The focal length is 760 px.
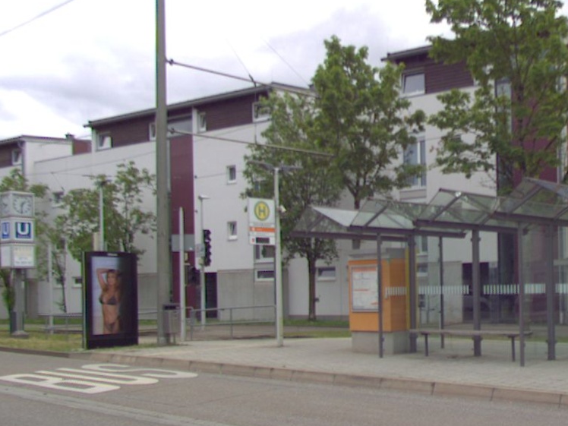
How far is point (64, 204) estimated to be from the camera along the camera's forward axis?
158 ft

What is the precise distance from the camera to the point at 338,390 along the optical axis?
36.8 feet

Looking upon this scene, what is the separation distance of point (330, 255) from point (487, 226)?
70.4 feet

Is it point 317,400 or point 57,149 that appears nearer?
point 317,400

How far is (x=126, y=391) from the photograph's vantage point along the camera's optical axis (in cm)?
1257

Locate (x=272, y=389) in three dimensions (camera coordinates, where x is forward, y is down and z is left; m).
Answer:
(11.63, 2.64, 0.17)

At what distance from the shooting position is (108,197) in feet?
131

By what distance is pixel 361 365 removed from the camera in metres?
12.7

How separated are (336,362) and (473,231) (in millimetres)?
3336

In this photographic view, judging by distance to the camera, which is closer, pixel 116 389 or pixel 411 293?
pixel 116 389

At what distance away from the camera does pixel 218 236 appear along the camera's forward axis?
127 ft

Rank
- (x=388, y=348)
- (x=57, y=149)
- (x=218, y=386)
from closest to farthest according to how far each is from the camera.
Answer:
(x=218, y=386), (x=388, y=348), (x=57, y=149)

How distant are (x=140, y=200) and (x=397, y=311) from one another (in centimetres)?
3039

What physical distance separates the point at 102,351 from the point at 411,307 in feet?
28.2

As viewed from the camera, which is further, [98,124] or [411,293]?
[98,124]

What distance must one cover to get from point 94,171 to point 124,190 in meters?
5.90

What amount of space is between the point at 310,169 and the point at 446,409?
23.7 metres

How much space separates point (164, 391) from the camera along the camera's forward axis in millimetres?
12088

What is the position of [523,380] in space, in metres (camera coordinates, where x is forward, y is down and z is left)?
(9.99, 2.23, -3.30)

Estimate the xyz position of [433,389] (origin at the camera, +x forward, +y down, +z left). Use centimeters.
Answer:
(1012, 235, -206)

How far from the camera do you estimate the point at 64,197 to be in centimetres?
4808

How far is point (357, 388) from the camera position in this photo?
1113cm

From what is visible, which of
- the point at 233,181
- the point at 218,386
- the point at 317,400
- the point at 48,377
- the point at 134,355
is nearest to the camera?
the point at 317,400
